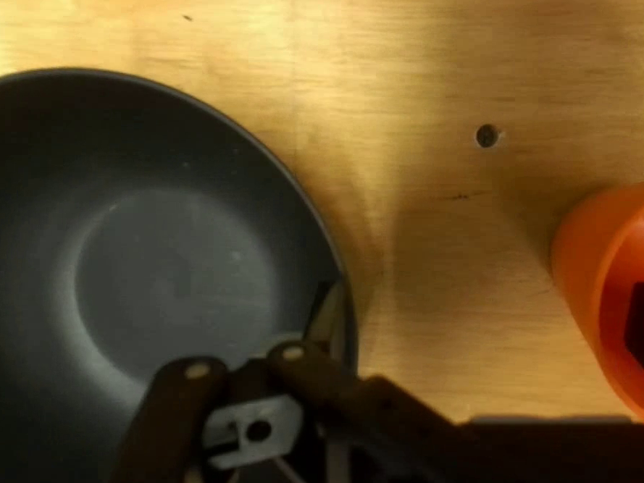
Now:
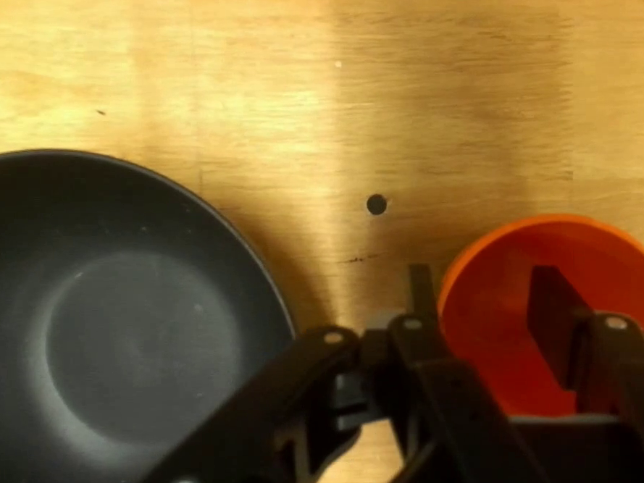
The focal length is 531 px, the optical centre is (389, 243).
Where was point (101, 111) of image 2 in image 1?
[187, 17]
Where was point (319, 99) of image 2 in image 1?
[431, 12]
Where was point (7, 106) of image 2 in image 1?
[84, 6]
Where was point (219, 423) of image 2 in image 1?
on the gripper
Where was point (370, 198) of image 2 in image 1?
[481, 128]
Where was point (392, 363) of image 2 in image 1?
on the gripper
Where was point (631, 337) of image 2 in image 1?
on the gripper
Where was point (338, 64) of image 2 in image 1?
out of view
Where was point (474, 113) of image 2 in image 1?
[606, 35]
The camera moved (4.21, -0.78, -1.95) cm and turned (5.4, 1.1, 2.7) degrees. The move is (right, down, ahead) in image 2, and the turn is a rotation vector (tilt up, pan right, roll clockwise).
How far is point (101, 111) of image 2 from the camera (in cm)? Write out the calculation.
In image 1: (187, 17)
Lens distortion: small
Without the rotation = (187, 17) rotated by (-5.4, -1.1, -2.7) degrees = (173, 82)
Parallax in x = 173 - 101 = 72 px
Pixels from centre = 173 - 389 = -216 px
Depth = (focal length * move right - pixels from centre * move ahead) / parallax = (531 * 4.21 - (-216) * (-1.95)) / 72 = (2235.51 - 421.2) / 72 = 1814.31 / 72 = 25.2 cm
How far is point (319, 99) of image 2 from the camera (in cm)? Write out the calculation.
In image 1: (431, 12)
Lens distortion: small
Without the rotation = (431, 12) rotated by (-5.4, -1.1, -2.7) degrees = (410, 68)
Parallax in x = 410 - 319 = 91 px
Pixels from centre = 410 - 389 = 21 px
Depth = (focal length * move right - pixels from centre * move ahead) / parallax = (531 * 4.21 - 21 * (-1.95)) / 91 = (2235.51 - (-40.95)) / 91 = 2276.46 / 91 = 25.0 cm
